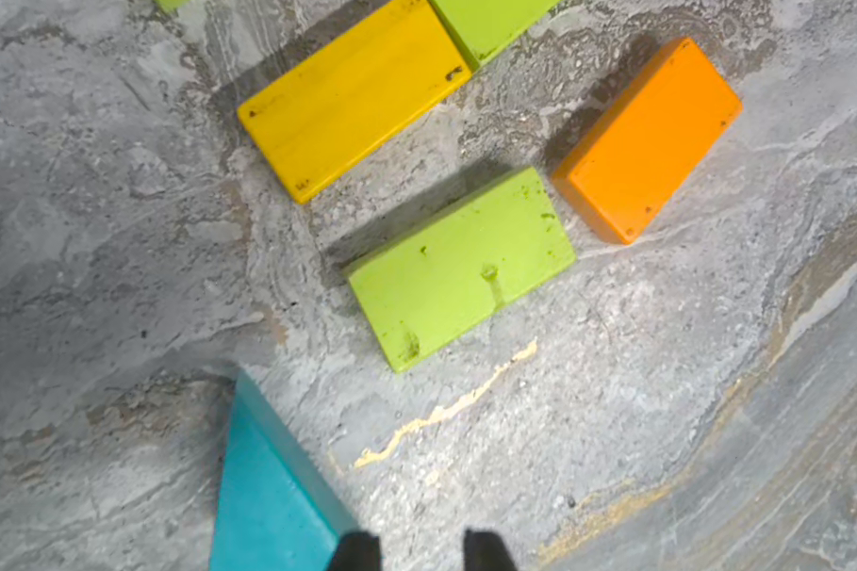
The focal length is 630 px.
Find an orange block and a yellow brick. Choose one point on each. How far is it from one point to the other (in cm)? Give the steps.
Orange block: pixel (655, 134), depth ≈ 18.8 cm
Yellow brick: pixel (366, 87), depth ≈ 17.0 cm
Gap across the image ≈ 8.5 cm
Depth gap = 18.8 - 17.0 = 1.8 cm
Distance = √(gap across the image² + depth gap²) = √(8.5² + 1.8²) = 8.7 cm
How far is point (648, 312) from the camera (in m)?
0.203
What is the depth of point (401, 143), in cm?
18.6
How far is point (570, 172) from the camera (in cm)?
18.3
